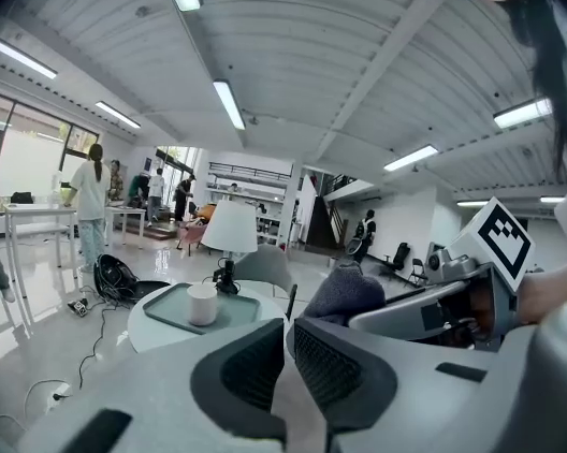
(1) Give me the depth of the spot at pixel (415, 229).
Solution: 12.6 feet.
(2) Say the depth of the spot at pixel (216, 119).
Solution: 9.2 feet.
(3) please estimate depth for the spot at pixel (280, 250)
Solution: 3.7 feet.
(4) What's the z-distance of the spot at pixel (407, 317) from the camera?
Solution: 0.3 feet.
